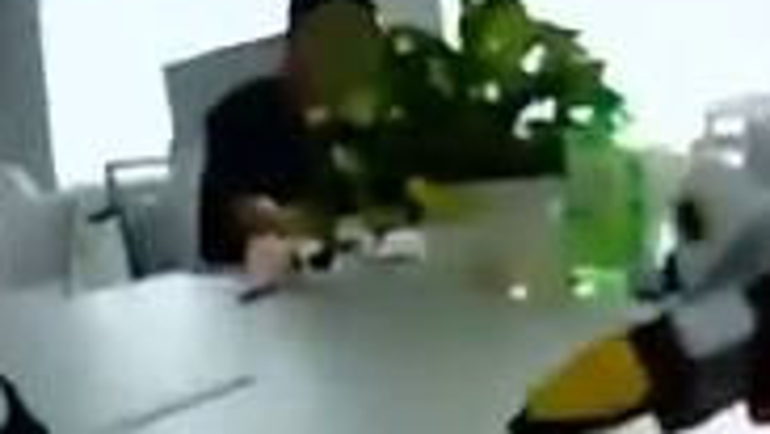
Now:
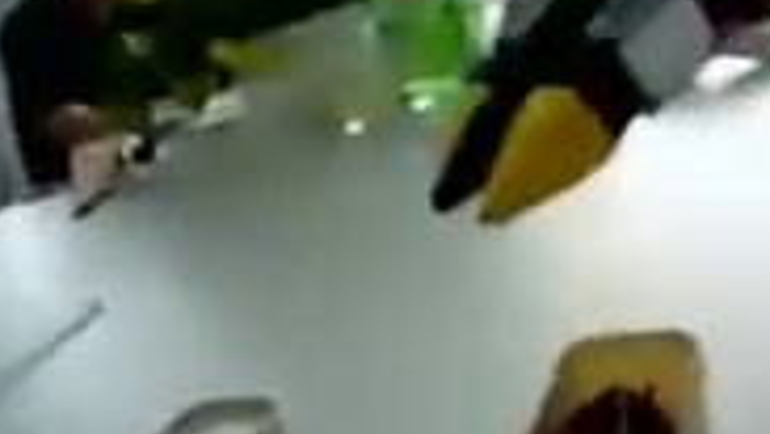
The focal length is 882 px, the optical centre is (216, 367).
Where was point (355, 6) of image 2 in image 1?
[549, 181]
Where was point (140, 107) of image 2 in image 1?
[328, 218]
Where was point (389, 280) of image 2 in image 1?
hidden
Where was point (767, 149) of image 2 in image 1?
out of view
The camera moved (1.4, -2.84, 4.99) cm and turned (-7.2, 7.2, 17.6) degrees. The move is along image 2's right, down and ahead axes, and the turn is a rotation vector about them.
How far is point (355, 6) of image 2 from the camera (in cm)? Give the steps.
In image 1: (549, 181)
Lens distortion: too large to triangulate
Depth by eye ≈ 90.3 cm
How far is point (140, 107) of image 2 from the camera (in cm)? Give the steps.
In image 1: (328, 218)
Lens distortion: too large to triangulate
Depth by eye ≈ 106.5 cm
